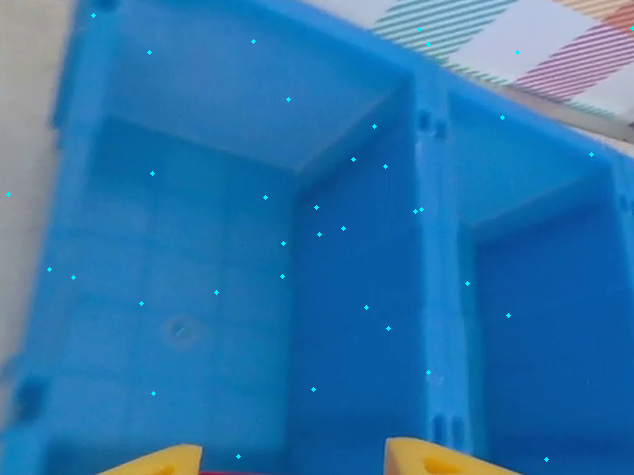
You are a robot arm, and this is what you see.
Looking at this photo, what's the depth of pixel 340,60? 25.1 centimeters
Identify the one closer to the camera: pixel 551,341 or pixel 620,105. pixel 551,341
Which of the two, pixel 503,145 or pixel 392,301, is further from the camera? pixel 503,145
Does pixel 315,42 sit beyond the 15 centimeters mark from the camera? yes
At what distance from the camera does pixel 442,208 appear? 24.1 centimeters
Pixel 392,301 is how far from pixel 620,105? 50.8 centimeters
